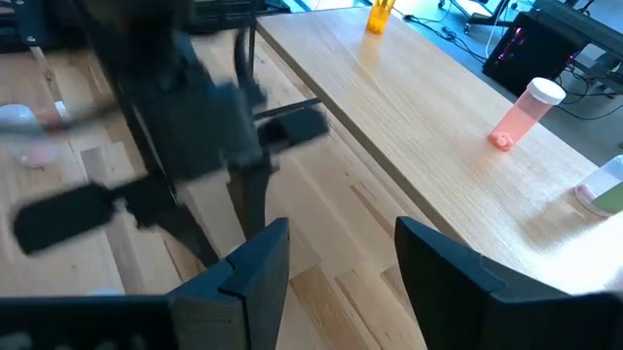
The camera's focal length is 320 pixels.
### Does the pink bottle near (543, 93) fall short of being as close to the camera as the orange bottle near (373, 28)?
No.

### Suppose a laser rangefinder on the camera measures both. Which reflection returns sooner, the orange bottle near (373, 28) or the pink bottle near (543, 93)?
The pink bottle.

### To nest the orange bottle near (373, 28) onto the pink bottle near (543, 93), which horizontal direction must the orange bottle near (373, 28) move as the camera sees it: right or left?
Right.

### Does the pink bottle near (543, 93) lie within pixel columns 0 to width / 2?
No.

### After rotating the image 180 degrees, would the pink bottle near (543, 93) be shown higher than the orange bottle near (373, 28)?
Yes.

